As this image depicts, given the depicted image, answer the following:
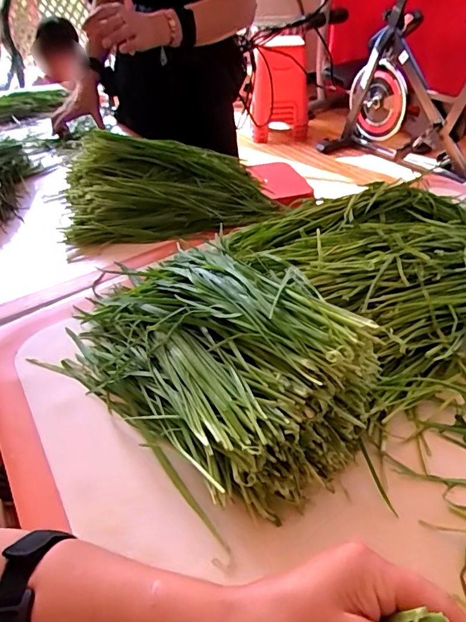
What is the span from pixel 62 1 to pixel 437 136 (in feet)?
5.95

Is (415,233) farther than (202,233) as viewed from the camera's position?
No

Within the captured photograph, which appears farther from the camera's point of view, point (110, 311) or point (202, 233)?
point (202, 233)

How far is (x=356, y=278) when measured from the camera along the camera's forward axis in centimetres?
48.0

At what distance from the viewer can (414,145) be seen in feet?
7.75

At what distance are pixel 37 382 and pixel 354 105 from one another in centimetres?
266.1

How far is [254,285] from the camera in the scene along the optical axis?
418 mm

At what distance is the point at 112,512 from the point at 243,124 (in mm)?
2547

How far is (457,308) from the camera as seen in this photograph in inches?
18.91

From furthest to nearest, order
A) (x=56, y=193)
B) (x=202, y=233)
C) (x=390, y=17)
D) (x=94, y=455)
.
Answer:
(x=390, y=17)
(x=56, y=193)
(x=202, y=233)
(x=94, y=455)

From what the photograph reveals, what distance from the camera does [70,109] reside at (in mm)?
998

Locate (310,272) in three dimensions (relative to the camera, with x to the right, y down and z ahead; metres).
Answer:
(0.080, -0.040, 0.475)

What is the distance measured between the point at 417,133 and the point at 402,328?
8.199 feet

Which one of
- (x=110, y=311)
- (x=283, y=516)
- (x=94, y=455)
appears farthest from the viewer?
(x=110, y=311)

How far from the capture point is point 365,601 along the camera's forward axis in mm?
216

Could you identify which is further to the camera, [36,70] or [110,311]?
[36,70]

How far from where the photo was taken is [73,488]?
1.295 feet

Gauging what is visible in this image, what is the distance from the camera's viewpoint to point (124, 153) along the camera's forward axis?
70.7 centimetres

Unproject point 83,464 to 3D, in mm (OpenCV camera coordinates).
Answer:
(-133, 136, 409)

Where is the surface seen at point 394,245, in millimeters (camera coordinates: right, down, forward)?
(183, -73, 520)

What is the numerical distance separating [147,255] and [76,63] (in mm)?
1205

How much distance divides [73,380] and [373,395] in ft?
0.99

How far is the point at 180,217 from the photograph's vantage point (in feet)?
2.29
